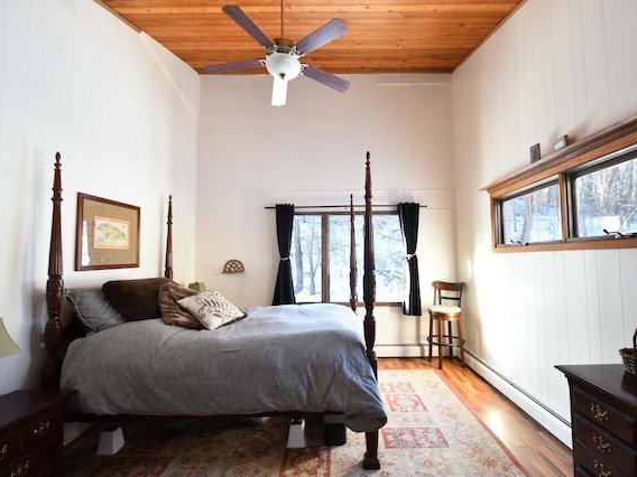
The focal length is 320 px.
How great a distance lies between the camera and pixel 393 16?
3162mm

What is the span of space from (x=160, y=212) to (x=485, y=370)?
3.94m

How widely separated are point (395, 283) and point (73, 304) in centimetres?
340

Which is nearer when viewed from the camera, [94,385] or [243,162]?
[94,385]

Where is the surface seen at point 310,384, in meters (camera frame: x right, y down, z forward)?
(-0.05, 0.88, 1.91)

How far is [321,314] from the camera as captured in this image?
2.73 meters

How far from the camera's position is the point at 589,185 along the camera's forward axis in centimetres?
213

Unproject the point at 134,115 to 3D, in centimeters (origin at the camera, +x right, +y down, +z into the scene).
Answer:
(-180, -121, 321)

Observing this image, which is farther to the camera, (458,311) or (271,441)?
(458,311)

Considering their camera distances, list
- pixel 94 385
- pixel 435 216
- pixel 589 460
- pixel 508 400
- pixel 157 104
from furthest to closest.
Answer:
pixel 435 216, pixel 157 104, pixel 508 400, pixel 94 385, pixel 589 460

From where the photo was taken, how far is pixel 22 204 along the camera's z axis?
6.90 ft

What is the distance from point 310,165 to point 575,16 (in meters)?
2.98

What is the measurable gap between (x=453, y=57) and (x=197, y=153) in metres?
3.56

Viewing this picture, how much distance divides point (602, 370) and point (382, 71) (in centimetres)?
408

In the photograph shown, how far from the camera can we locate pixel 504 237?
10.5ft

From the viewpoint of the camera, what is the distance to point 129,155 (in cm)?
313

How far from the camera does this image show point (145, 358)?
6.41 feet

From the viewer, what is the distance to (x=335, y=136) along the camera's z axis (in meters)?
4.34

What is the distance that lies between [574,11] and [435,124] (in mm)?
2176

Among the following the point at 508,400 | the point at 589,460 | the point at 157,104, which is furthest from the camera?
the point at 157,104

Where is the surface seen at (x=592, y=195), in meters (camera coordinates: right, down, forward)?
(1.90, -0.30, 2.09)

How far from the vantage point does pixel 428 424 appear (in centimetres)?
242
